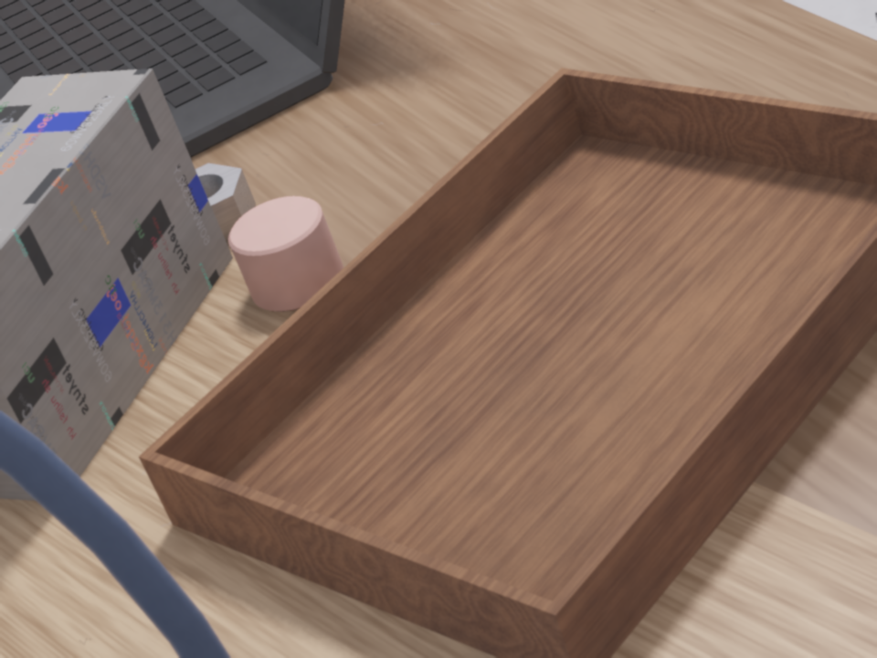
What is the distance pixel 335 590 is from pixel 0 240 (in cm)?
19.0

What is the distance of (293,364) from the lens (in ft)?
2.455

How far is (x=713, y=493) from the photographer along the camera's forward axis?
0.632m

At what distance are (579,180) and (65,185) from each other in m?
0.223

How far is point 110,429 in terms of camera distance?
0.781 m

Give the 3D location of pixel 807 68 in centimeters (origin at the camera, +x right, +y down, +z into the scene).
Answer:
(16.6, -11.7, 85.4)

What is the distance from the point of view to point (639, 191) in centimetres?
80.8

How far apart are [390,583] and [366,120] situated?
1.158 ft

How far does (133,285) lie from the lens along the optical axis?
0.795 metres

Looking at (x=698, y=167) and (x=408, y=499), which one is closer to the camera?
(x=408, y=499)

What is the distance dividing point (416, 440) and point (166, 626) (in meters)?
0.285

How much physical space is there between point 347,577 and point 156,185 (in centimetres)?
23.2

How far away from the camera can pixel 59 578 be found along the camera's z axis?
28.21 inches

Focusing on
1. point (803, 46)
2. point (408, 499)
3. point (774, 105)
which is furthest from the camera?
point (803, 46)

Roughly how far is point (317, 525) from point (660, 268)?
197mm

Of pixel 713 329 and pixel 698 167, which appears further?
pixel 698 167

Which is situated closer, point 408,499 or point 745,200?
point 408,499

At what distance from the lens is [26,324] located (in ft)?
2.403

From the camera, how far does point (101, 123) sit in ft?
2.549

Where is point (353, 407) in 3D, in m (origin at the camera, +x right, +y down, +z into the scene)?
(-0.034, 0.031, 0.744)

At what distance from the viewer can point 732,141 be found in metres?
0.798

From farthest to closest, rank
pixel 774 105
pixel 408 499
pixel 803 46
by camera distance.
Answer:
pixel 803 46, pixel 774 105, pixel 408 499

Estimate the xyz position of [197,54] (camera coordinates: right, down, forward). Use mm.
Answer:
(-129, -147, 1016)
